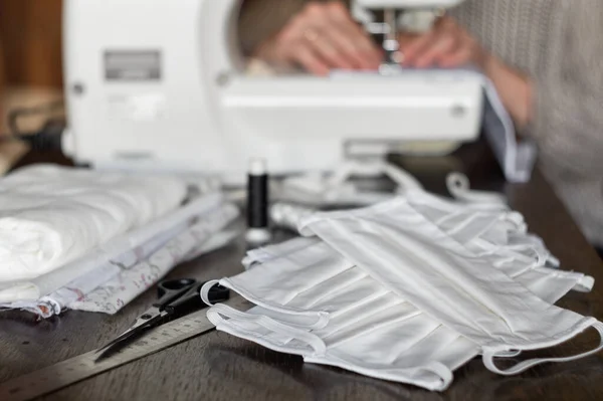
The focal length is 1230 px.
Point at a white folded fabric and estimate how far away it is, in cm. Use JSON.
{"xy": [137, 267], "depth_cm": 85.4}
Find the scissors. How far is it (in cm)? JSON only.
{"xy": [167, 309], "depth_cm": 78.3}
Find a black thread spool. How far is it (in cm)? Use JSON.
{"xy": [257, 203], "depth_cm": 95.4}
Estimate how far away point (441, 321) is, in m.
0.750
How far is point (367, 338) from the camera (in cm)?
73.9
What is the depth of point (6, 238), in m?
0.815
